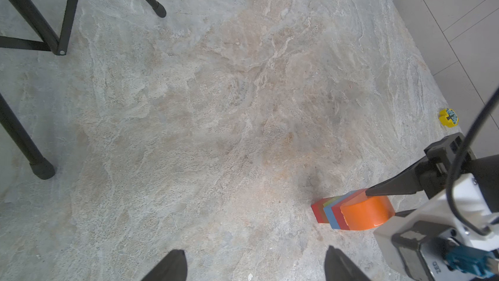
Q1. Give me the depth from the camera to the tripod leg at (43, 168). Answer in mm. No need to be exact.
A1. 240

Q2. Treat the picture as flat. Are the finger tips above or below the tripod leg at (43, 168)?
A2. Below

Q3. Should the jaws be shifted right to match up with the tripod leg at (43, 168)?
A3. No

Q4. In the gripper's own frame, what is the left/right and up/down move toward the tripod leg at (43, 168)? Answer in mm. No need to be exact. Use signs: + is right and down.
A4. [-263, 45]

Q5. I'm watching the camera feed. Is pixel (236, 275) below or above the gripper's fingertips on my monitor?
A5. Below

